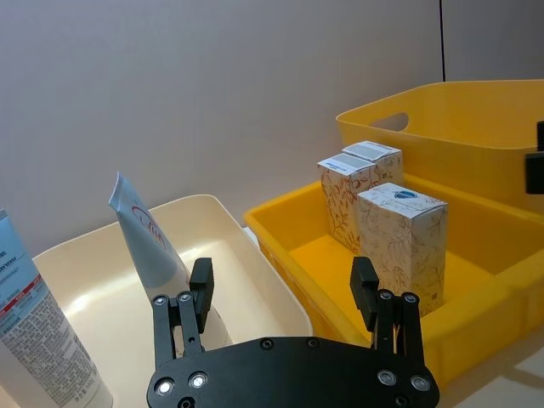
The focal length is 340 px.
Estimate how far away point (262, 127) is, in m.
0.48
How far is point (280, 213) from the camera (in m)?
0.39
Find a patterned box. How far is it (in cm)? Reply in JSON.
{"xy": [403, 223], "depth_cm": 23.4}
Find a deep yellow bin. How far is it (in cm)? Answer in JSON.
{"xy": [494, 297], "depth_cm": 18.9}
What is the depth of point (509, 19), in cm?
57.3
